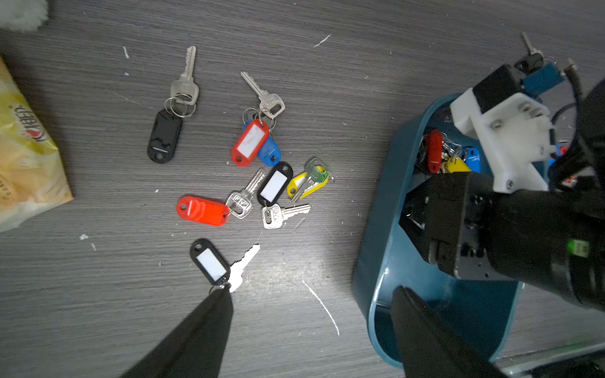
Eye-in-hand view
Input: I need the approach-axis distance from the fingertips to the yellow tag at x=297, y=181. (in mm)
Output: 142 millimeters
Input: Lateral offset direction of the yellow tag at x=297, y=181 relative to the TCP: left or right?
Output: left
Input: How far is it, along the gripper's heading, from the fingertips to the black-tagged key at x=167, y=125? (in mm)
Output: 137 millimeters
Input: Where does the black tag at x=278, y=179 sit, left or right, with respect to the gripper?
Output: left
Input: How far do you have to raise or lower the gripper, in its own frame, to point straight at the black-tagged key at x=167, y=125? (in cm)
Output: 4.4 centimeters up
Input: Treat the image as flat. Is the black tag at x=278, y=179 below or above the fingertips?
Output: above
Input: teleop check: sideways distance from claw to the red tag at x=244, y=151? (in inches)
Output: 2.4 inches to the left
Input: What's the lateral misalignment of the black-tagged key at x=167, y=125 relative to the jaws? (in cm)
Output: 13.1 centimeters to the left
